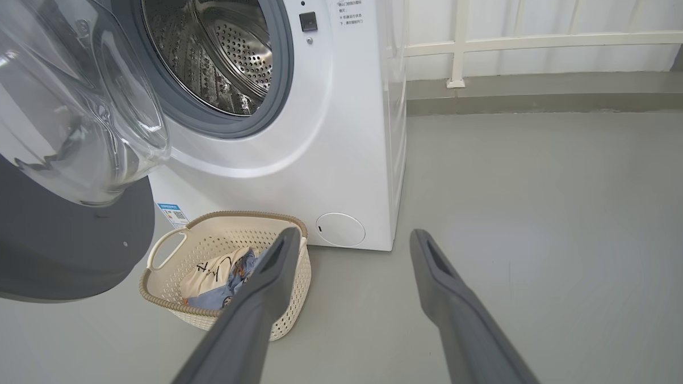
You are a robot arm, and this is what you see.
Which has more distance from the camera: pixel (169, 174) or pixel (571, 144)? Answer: pixel (571, 144)
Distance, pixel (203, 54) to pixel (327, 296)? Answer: 645 millimetres
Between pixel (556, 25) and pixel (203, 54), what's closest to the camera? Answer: pixel (203, 54)
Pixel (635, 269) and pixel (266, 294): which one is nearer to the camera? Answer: pixel (266, 294)
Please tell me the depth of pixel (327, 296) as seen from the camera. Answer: 563 millimetres
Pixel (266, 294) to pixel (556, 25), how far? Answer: 1351 millimetres
